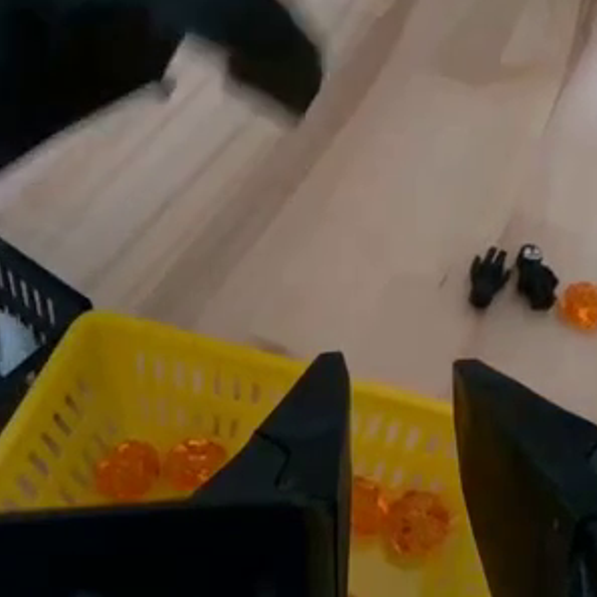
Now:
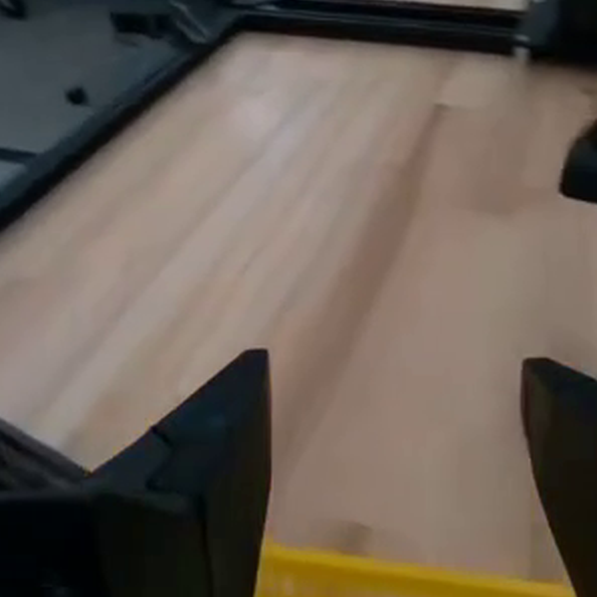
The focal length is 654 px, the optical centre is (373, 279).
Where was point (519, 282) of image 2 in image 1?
[479, 150]
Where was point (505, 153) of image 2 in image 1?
[488, 26]
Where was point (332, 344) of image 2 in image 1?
[280, 176]
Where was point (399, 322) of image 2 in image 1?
[351, 166]
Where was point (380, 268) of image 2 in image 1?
[341, 112]
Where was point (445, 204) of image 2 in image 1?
[418, 62]
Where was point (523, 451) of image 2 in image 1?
[454, 304]
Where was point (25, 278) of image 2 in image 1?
out of view
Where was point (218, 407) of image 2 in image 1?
on the gripper
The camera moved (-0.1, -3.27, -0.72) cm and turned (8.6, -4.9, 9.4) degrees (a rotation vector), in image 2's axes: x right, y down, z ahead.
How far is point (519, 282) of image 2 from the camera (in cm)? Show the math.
Match in image 1: (479, 150)
Lens distortion: small
Without the rotation = (479, 150) rotated by (-8.6, 4.9, -9.4) degrees = (520, 228)
Parallax in y = 228 − 282 = -54 px
Pixels from centre = 228 − 279 = -51 px
Depth = (focal length × move down − pixels from centre × move ahead) ÷ parallax = (654 × (-3.27) − (-51) × (-0.72)) ÷ (-54) = (-2138.58 − 36.72) ÷ (-54) = -2175.3 ÷ (-54) = 40.3 cm
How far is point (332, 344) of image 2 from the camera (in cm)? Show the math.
Match in image 1: (280, 176)
Lens distortion: small
Without the rotation = (280, 176) rotated by (-8.6, 4.9, -9.4) degrees = (330, 287)
Parallax in y = 287 − 344 = -57 px
Pixels from centre = 287 − 279 = 8 px
Depth = (focal length × move down − pixels from centre × move ahead) ÷ parallax = (654 × (-3.27) − 8 × (-0.72)) ÷ (-57) = (-2138.58 − (-5.76)) ÷ (-57) = -2132.82 ÷ (-57) = 37.4 cm
